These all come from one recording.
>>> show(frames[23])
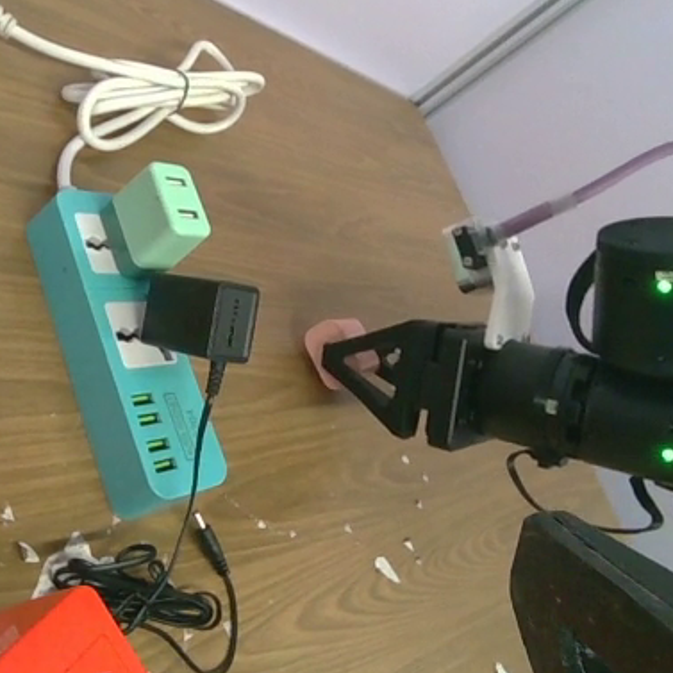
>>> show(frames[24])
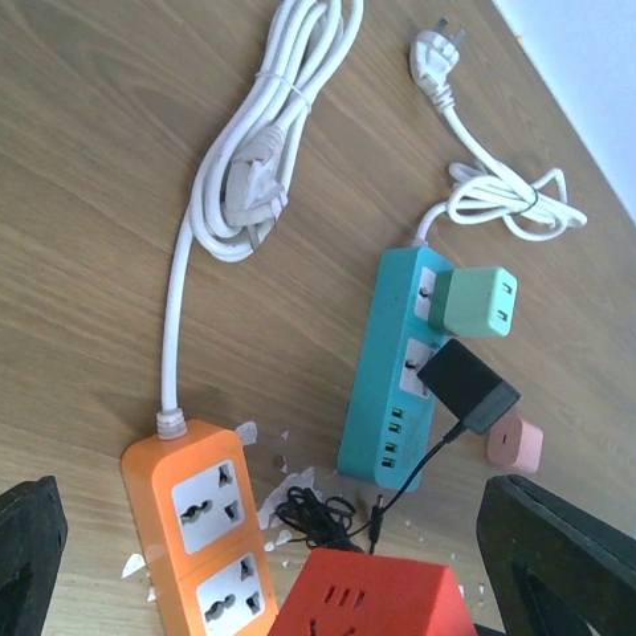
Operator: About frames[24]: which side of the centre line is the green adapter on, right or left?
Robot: Right
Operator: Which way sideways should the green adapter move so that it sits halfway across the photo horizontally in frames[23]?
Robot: Right
